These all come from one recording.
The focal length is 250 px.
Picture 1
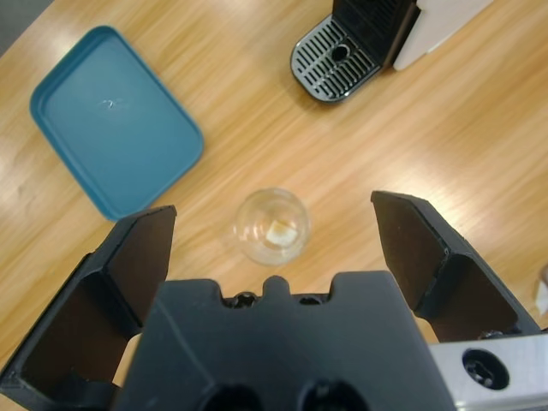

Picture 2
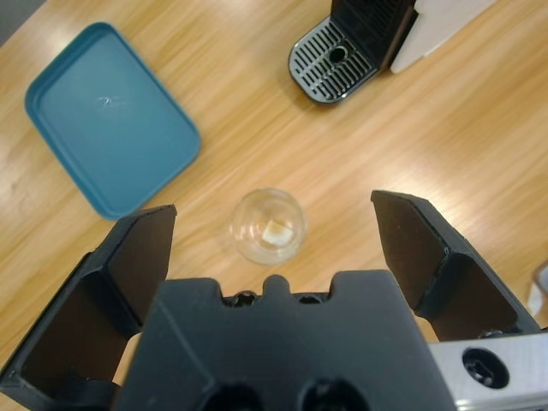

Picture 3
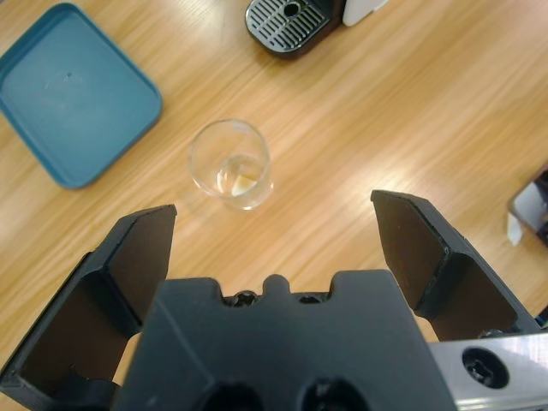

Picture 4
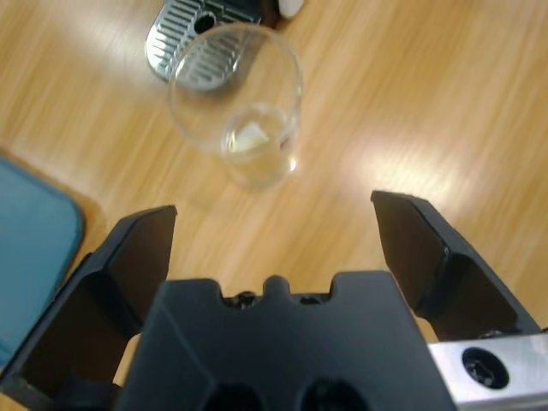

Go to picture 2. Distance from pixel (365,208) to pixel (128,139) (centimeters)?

31.1 cm

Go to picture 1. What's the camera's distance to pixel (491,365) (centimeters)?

4.7 cm

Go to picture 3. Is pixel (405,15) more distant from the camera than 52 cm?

no

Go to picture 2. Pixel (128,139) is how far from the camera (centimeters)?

32.8 cm

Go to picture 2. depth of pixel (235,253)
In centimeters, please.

31.6 cm

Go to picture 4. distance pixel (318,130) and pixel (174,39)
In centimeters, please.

13.6 cm

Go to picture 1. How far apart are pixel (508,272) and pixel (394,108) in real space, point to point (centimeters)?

22.4 cm

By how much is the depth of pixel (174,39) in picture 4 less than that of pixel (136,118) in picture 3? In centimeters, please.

11.2 cm

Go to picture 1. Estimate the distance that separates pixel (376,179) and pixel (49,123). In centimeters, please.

44.2 cm

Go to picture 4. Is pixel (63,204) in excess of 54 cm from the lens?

no

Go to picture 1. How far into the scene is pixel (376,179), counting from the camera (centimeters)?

29.7 cm

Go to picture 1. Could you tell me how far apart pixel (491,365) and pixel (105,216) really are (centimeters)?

38.6 cm

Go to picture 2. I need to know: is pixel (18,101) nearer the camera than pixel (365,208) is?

no

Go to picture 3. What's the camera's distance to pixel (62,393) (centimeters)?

5.8 cm

